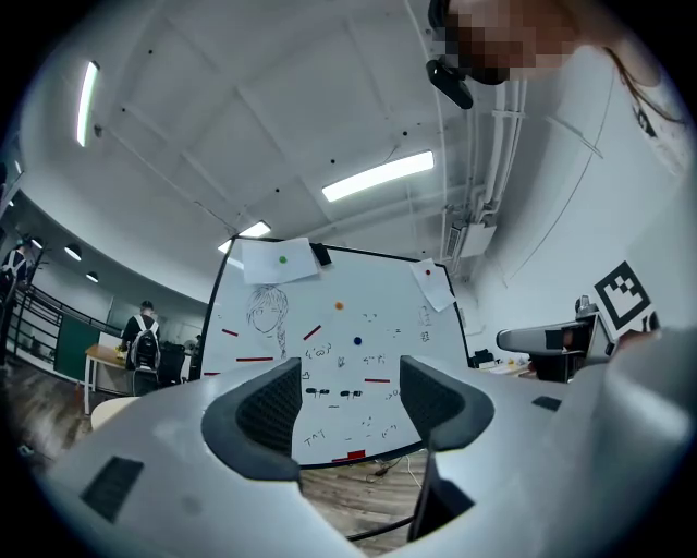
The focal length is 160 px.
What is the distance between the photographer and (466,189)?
200.6cm

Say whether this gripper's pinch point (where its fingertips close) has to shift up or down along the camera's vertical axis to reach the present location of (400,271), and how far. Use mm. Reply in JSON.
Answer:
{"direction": "up", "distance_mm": 87}

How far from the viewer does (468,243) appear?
101.50 inches

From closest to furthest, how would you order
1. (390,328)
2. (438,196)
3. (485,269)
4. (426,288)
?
1. (390,328)
2. (426,288)
3. (438,196)
4. (485,269)

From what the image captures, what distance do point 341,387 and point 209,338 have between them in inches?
19.74

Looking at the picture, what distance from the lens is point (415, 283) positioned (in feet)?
2.729

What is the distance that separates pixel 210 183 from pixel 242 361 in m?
3.352

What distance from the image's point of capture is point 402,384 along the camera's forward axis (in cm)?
8.6

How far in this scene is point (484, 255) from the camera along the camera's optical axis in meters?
3.072

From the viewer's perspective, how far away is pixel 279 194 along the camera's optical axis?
8.445 feet

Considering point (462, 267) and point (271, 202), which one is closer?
point (271, 202)

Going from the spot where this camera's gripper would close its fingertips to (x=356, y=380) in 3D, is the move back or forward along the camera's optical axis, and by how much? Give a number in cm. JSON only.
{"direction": "forward", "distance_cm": 43.1}

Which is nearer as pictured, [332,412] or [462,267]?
[332,412]

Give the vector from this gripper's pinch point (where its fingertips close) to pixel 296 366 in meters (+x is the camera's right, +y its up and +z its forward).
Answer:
(-0.038, 0.005, -0.029)

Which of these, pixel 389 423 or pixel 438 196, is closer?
pixel 389 423

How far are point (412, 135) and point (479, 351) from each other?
14.930 ft

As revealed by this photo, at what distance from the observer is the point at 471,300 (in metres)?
3.786

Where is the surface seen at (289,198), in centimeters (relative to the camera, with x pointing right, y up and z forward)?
(-111.0, 141.7, 266.2)

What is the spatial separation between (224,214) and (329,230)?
2.225m

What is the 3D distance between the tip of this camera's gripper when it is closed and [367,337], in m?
0.555

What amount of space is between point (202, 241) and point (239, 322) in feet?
13.666

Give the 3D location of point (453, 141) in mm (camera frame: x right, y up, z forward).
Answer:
(1372, 1848, 1615)

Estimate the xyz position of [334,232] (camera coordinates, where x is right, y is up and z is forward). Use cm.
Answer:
(-33.3, 91.6, 321.5)

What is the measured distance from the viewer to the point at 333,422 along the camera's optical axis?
0.452 m

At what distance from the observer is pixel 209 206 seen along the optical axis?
253.5 centimetres

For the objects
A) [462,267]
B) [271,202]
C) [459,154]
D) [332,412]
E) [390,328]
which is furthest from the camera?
[462,267]

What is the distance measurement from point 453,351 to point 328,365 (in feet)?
2.027
